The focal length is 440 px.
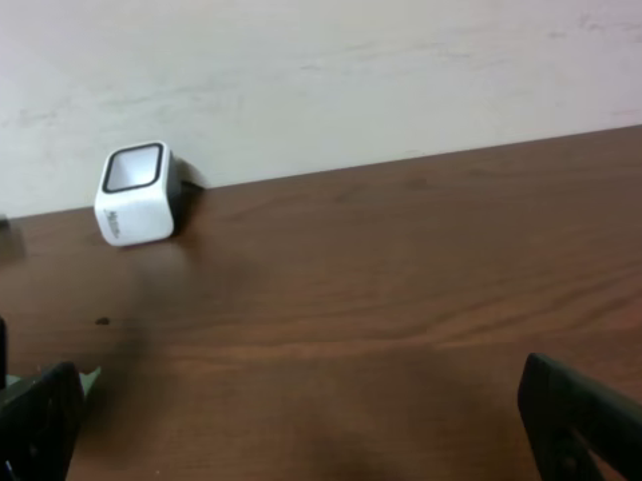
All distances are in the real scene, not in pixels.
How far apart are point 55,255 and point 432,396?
0.473 metres

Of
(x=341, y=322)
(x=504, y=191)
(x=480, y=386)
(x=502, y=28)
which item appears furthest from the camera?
(x=502, y=28)

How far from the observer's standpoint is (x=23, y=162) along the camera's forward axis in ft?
1.967

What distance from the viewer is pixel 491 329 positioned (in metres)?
0.322

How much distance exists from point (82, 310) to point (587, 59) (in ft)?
2.101

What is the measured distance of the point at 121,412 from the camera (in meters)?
0.302

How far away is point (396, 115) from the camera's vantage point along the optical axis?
1.877 ft

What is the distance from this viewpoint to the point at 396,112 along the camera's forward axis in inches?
22.44

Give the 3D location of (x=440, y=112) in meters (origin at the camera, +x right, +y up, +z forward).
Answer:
(0.154, 0.166, 0.571)

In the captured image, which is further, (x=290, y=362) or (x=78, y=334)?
(x=78, y=334)

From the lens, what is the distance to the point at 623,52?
1.757 ft

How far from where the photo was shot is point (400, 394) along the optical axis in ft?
0.935

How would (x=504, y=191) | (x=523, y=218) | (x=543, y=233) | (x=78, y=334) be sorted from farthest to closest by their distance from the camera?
1. (x=504, y=191)
2. (x=523, y=218)
3. (x=543, y=233)
4. (x=78, y=334)

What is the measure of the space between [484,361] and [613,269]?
0.486 feet

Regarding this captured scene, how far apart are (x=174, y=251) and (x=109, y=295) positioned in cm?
8.7

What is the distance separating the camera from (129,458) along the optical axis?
0.882 ft

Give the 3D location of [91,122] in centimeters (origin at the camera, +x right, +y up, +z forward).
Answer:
(-31.3, 16.2, 57.0)

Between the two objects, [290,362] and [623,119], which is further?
[623,119]

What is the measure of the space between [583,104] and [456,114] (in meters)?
0.158

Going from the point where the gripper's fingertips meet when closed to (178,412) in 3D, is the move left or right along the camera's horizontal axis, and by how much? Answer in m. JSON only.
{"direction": "left", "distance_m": 0.093}

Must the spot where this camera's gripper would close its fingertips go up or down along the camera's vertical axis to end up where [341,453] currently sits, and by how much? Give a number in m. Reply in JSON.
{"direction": "down", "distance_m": 0.091}

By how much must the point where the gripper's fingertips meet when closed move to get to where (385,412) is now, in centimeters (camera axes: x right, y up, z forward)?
(4.6, -7.3, 18.0)

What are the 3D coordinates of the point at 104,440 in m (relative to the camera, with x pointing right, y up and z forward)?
(-0.146, -0.135, 0.283)

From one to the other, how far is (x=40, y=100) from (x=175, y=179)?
21.5 centimetres

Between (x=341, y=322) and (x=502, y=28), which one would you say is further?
(x=502, y=28)

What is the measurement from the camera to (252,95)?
0.556 metres

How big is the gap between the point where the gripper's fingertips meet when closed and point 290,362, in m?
0.233
